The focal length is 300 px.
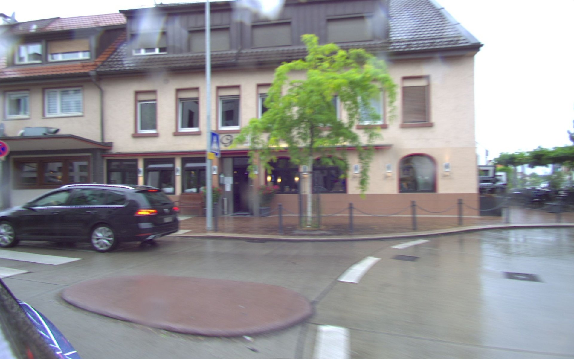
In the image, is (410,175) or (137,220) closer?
(137,220)

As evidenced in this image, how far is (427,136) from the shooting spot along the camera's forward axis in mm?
12217

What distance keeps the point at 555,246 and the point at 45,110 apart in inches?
960

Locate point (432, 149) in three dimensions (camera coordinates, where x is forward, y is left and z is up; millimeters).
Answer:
(12210, -6130, 1157)

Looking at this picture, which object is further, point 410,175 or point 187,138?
point 410,175

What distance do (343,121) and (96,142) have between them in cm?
1073

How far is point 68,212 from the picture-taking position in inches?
258

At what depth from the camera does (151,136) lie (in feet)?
44.6

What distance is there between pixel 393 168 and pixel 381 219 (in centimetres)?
265

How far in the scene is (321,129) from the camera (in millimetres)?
8669

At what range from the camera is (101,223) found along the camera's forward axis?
6.55 meters

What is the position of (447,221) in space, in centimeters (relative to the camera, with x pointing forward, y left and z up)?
(994, -548, -141)

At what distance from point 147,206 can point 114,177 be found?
9.48 metres

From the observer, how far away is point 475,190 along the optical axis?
1199cm

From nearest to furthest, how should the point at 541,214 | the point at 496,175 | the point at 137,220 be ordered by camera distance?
the point at 137,220 → the point at 541,214 → the point at 496,175

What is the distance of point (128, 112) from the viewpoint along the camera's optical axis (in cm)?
1378

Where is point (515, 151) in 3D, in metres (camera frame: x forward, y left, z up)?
(19.37, -15.15, 1.72)

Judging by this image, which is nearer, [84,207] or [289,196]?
[84,207]

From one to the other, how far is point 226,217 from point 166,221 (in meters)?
5.62

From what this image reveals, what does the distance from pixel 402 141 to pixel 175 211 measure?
9.41 m

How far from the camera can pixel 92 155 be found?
13.4 m

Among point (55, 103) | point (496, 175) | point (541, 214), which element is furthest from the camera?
point (496, 175)

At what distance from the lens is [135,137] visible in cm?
1374
